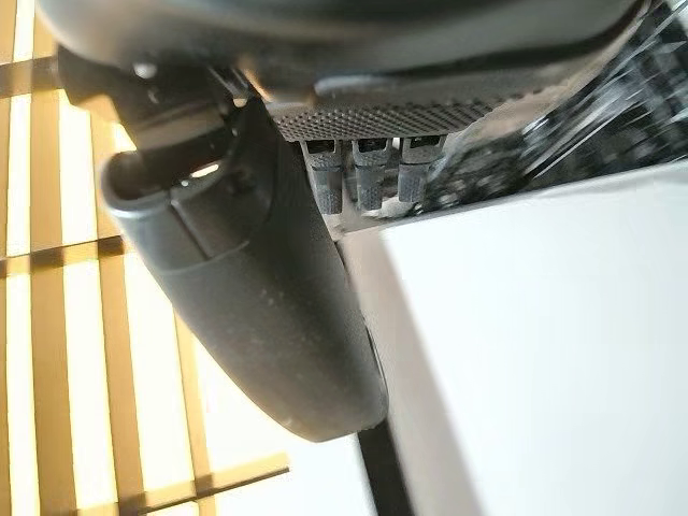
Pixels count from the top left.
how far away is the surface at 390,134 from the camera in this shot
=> Around 82 mm.
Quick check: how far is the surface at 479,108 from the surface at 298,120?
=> Around 37 mm.
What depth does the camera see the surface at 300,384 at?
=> Around 77 mm.
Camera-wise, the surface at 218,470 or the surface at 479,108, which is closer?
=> The surface at 479,108.
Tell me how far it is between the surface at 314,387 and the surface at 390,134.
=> Around 65 mm.
